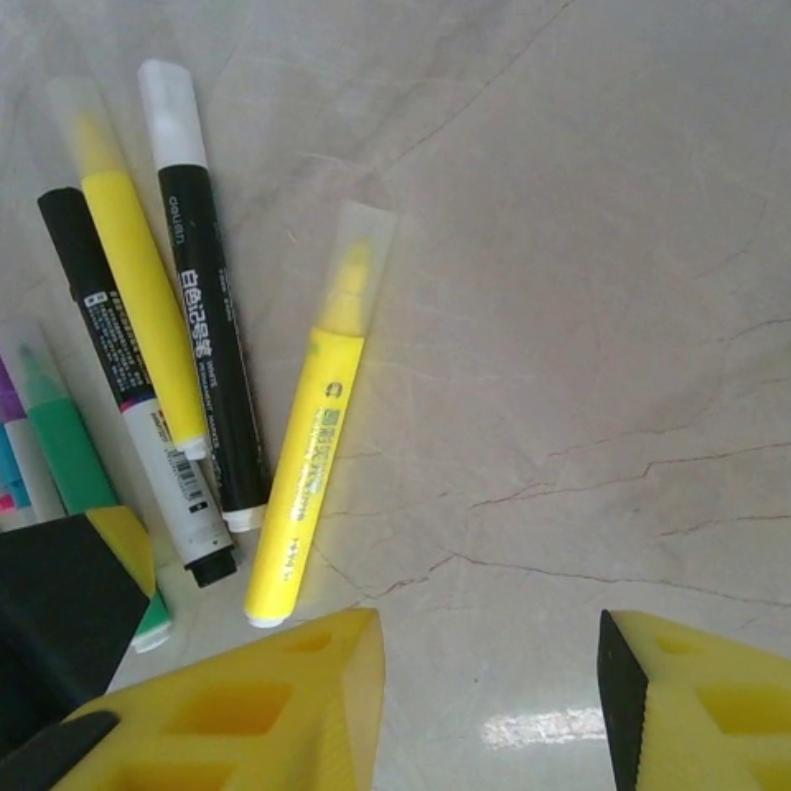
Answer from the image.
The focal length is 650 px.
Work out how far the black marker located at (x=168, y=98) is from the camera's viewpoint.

7.7in

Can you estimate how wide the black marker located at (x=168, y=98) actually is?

0.5in

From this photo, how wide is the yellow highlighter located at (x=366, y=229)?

0.6in

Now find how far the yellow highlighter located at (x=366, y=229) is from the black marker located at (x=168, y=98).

3.1in

